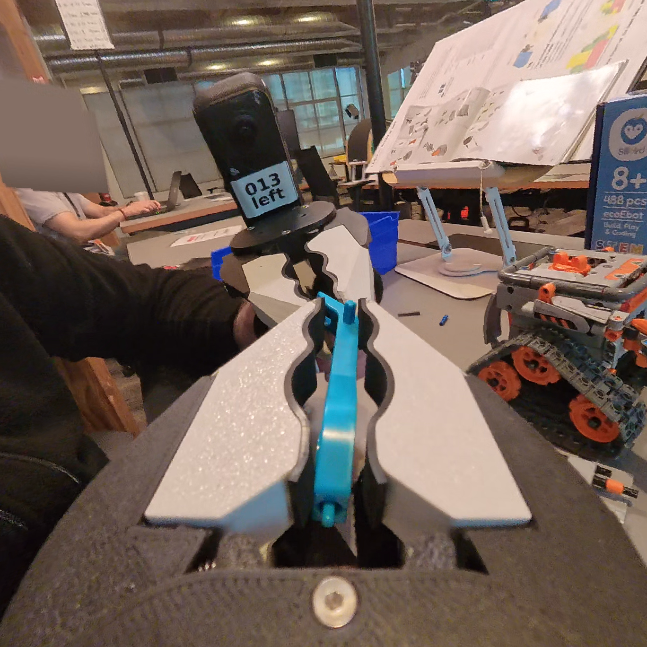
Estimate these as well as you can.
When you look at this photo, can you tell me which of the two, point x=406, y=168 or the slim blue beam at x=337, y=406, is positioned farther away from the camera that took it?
point x=406, y=168

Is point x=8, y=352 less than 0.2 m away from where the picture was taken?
nope

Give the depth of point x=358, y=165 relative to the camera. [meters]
3.387 m

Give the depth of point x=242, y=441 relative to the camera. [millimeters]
76 mm

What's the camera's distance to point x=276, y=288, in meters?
0.186 m

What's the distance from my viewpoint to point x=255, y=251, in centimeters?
23.7 cm

